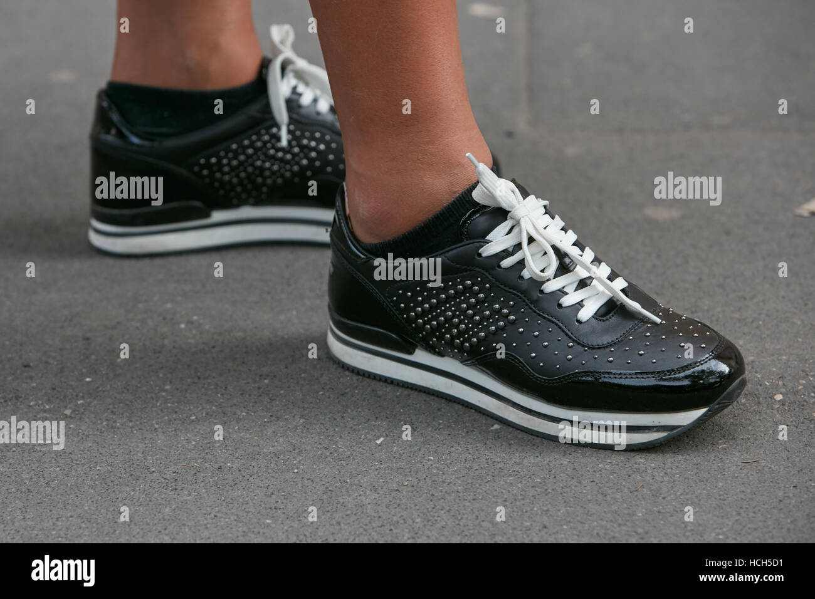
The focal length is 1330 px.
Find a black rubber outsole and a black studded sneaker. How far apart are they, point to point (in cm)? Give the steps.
Black rubber outsole: pixel (654, 442), depth ≈ 76.1 cm
Black studded sneaker: pixel (526, 328), depth ≈ 78.1 cm
Gap in the image plane ≈ 9.7 cm
Depth gap = 78.1 − 76.1 = 2.0 cm
Total distance = √(gap in the image plane² + depth gap²) = √(9.7² + 2.0²) = 9.9 cm
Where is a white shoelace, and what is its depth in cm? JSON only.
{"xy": [543, 249], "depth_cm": 78.4}
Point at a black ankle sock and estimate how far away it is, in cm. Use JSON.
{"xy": [177, 106], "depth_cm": 100.8}
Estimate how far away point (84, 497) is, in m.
0.74
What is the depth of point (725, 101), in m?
1.30
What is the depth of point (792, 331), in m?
0.89
